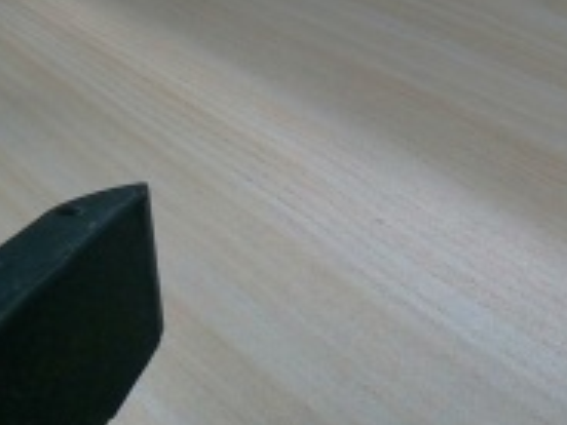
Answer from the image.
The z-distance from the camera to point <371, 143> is 169 millimetres.
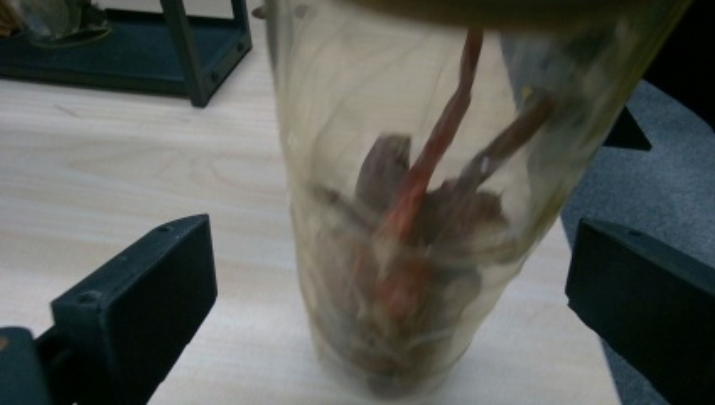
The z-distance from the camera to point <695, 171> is 1231 millimetres.
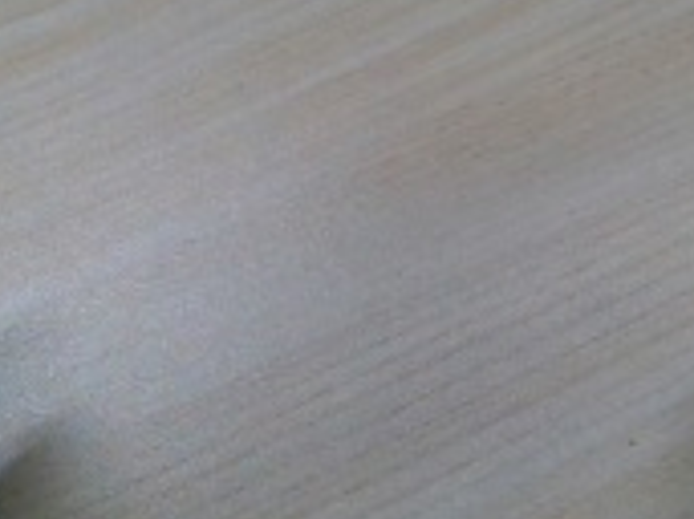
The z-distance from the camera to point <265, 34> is 128 millimetres.
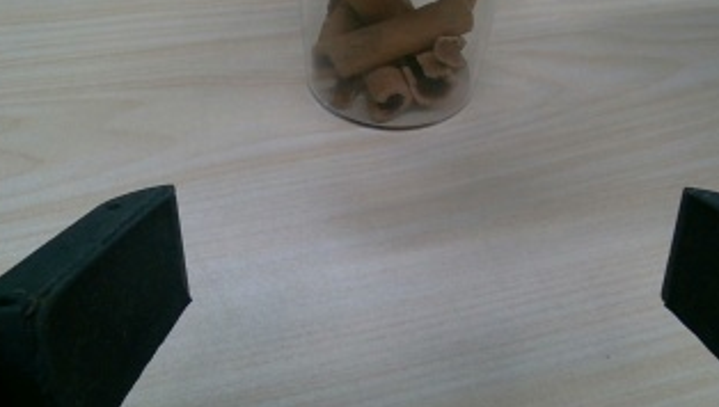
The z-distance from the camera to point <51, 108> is 176 millimetres.
